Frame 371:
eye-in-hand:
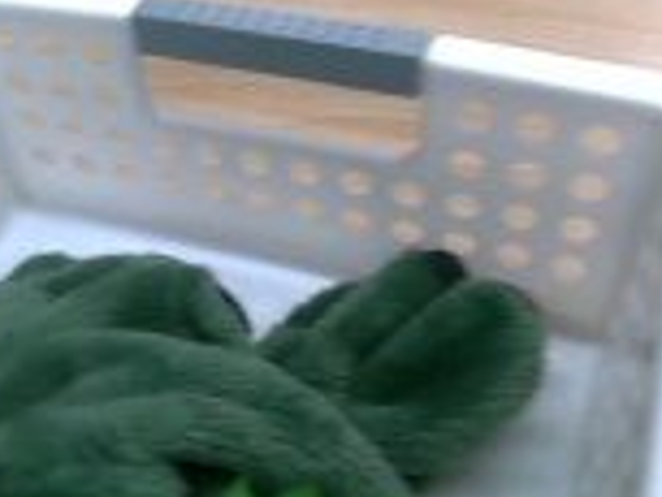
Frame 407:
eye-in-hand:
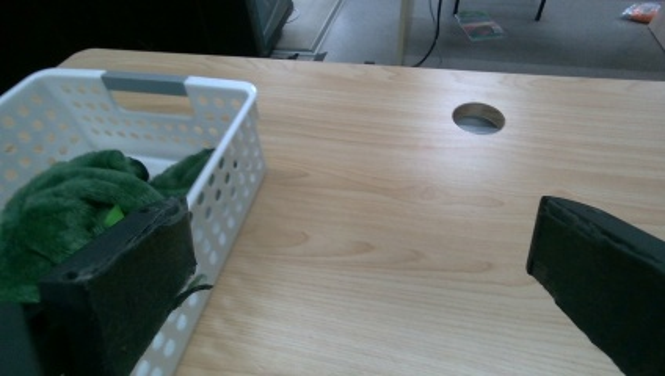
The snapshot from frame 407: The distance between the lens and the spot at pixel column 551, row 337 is 205 millimeters.
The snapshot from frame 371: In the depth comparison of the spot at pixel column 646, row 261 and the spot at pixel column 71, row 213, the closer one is the spot at pixel column 646, row 261.
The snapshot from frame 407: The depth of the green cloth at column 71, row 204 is 215 millimeters.
